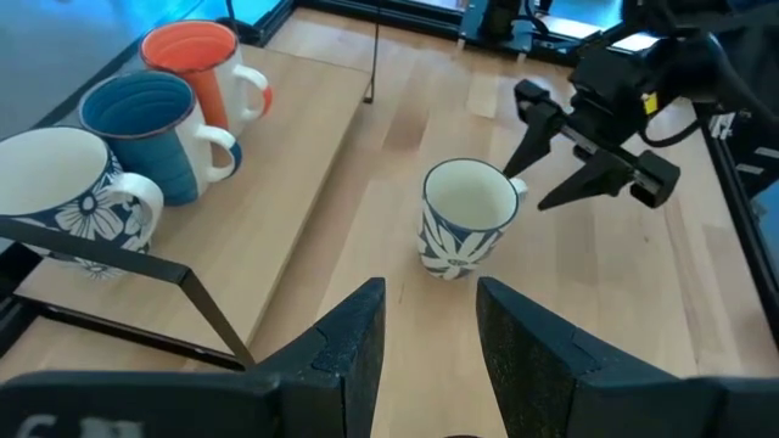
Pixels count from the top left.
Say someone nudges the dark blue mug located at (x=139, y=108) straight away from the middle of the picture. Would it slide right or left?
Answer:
Left
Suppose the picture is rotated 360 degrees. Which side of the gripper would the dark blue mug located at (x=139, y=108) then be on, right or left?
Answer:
Left
